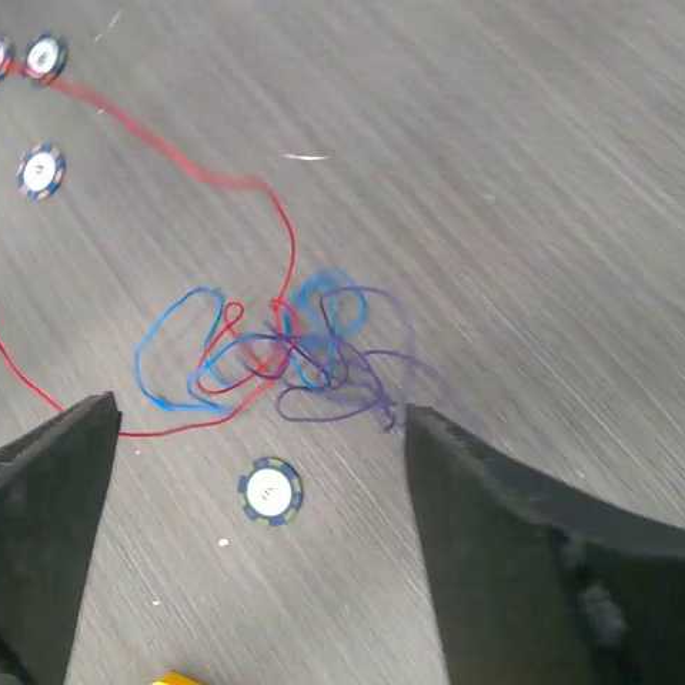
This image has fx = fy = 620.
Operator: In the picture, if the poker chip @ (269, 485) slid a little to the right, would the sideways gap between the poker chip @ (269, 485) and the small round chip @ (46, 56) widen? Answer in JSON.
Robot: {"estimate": "yes"}
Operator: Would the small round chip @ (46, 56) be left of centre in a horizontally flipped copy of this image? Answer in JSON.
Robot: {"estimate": "no"}
